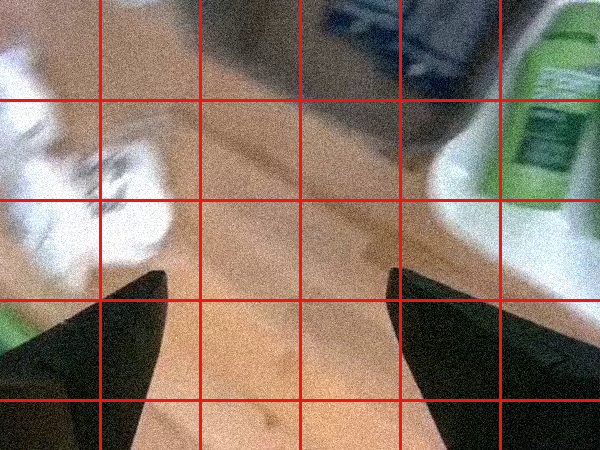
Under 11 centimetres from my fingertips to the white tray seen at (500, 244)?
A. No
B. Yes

A

